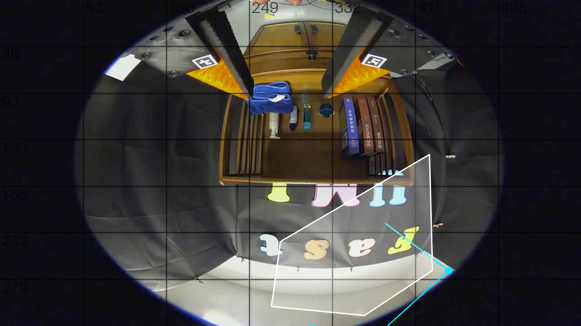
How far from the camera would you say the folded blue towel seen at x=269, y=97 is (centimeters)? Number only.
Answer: 47.5
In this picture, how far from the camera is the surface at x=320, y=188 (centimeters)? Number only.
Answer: 103.2
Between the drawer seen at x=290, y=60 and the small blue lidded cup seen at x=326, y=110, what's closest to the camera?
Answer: drawer
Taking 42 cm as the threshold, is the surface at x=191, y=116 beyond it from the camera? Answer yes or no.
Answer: Yes
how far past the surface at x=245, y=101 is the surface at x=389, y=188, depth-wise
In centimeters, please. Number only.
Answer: 37.9
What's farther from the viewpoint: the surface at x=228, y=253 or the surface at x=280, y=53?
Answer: surface at x=228, y=253
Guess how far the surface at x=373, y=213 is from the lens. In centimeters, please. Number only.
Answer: 90.7
